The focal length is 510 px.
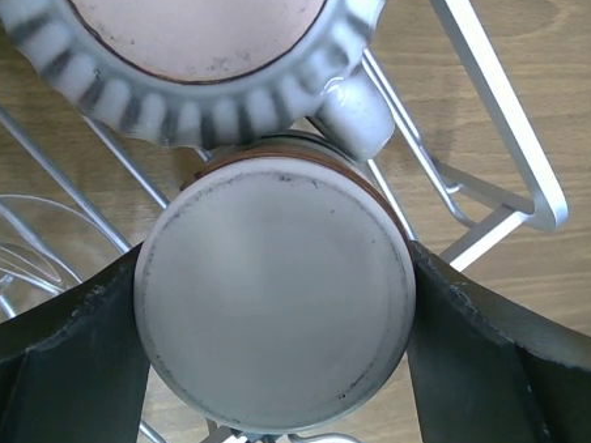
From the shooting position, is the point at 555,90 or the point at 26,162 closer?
the point at 26,162

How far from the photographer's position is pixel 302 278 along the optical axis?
0.12m

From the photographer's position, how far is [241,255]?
117 millimetres

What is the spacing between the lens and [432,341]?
0.391 feet

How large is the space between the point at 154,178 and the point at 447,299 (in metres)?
0.16

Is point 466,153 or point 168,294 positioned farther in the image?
point 466,153

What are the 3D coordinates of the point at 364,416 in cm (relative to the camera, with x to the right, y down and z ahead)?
(4.1, 11.7, 31.4)

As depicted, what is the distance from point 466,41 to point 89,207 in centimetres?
17.0

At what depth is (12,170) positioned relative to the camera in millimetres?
216

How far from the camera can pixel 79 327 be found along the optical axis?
0.09 m

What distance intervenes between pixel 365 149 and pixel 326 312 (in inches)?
2.10

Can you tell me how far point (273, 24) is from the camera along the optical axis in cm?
10.9

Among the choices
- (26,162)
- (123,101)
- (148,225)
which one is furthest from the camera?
(148,225)

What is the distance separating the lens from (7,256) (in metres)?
0.22

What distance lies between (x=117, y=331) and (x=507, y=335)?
7.7 centimetres

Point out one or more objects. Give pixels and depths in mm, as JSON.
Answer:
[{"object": "dish rack", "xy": [479, 56], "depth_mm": 157}]

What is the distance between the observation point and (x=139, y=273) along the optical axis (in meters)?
0.12

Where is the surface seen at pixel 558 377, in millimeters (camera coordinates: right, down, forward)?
(33, 19, 65)
